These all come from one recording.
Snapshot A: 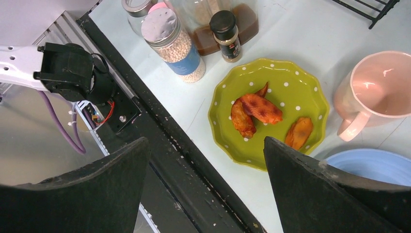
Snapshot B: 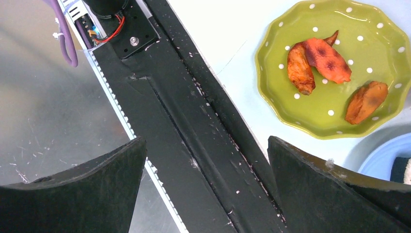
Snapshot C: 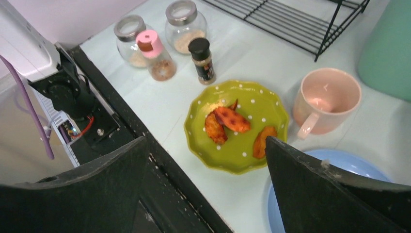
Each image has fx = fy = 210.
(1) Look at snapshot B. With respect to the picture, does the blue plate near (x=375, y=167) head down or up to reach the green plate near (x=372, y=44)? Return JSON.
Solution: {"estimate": "up"}
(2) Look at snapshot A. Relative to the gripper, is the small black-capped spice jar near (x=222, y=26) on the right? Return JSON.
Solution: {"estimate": true}
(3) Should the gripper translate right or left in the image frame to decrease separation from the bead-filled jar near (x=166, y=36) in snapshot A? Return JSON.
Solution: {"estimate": "left"}
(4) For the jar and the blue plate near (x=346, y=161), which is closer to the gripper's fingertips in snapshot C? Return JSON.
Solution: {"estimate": "blue plate"}
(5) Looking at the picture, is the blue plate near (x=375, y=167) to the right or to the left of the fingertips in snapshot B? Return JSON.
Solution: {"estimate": "right"}
